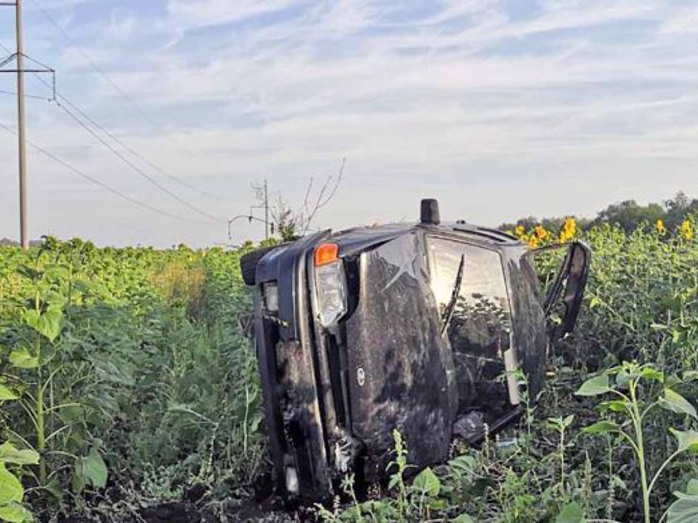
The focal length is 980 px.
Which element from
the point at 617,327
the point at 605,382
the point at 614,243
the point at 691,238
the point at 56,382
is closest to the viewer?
the point at 605,382

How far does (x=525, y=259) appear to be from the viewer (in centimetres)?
591

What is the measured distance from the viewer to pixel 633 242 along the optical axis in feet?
31.1

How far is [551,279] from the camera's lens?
9233 mm

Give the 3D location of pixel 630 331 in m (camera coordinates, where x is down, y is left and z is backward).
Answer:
(0.48, -1.94, -6.73)

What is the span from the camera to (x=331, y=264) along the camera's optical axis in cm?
451

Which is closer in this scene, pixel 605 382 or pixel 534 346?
pixel 605 382

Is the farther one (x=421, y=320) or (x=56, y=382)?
(x=56, y=382)

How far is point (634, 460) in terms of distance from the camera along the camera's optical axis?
14.0 feet

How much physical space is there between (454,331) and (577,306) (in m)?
1.81

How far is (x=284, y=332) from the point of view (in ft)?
14.6

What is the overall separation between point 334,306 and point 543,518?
1355 mm

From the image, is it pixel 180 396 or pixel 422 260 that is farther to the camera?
pixel 180 396

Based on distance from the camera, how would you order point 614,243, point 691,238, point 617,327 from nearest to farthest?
point 617,327 → point 691,238 → point 614,243

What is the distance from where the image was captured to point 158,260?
2601 centimetres

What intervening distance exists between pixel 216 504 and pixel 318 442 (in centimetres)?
102

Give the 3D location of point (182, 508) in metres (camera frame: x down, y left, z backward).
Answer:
(1.31, 0.88, -5.23)

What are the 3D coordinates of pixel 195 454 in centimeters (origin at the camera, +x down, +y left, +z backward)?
(111, 88, -568)

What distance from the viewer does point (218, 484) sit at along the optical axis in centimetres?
534

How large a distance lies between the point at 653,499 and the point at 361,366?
141cm

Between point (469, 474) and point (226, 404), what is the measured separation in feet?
7.33

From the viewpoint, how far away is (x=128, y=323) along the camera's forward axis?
723 centimetres

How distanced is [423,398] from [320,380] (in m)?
0.53
